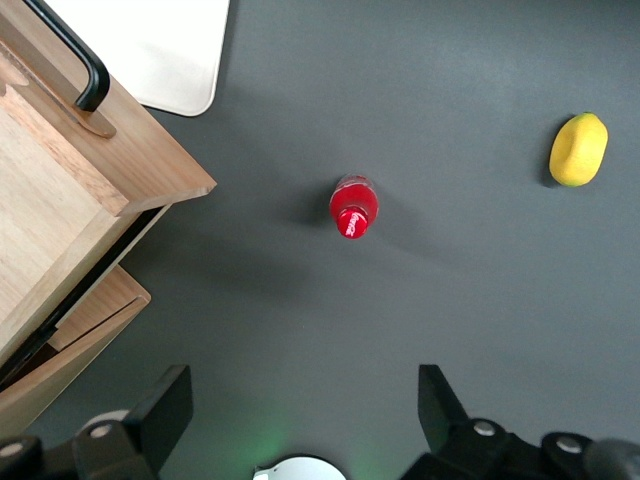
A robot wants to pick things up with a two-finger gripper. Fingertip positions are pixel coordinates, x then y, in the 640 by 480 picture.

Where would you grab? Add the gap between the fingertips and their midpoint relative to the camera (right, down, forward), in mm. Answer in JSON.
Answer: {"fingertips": [[539, 162], [608, 134]], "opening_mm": 82, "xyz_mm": [302, -111, 464]}

